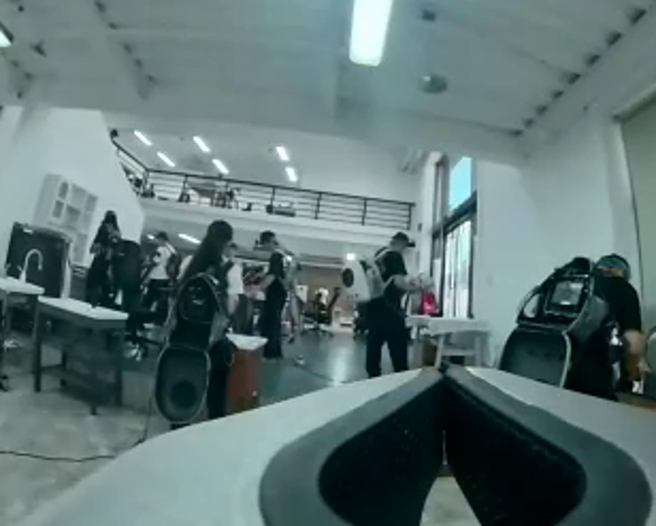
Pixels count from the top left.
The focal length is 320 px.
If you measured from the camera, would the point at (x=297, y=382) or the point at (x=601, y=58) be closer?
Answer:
point at (x=601, y=58)
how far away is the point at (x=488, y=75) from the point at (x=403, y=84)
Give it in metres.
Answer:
0.69
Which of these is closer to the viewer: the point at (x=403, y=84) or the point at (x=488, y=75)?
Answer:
point at (x=488, y=75)
